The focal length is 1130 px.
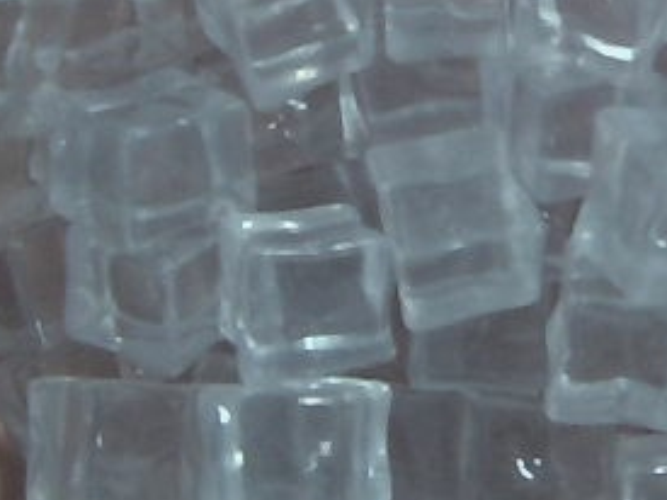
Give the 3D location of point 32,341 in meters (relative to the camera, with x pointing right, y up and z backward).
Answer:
(-0.045, -0.013, -0.176)

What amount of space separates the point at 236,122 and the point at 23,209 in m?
0.033

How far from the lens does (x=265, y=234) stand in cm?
16.9

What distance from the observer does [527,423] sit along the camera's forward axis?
0.177 metres

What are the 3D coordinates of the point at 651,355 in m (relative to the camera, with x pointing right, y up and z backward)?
(0.050, -0.017, -0.175)

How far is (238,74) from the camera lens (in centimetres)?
17.1

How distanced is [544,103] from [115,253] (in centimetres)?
6.8

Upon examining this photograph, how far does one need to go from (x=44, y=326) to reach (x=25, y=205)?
0.019m

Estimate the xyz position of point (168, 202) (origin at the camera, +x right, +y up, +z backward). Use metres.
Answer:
(-0.024, 0.007, -0.168)

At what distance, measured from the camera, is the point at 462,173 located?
17.2 cm

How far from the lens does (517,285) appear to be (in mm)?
173

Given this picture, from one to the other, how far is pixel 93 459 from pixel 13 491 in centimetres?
2.0

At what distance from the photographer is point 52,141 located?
6.57 inches

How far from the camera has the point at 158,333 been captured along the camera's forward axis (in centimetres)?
17.0

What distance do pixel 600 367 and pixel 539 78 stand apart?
0.046 meters

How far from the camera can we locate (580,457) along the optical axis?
17.8cm

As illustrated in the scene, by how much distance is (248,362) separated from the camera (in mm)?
169

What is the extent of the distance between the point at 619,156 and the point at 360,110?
0.134ft
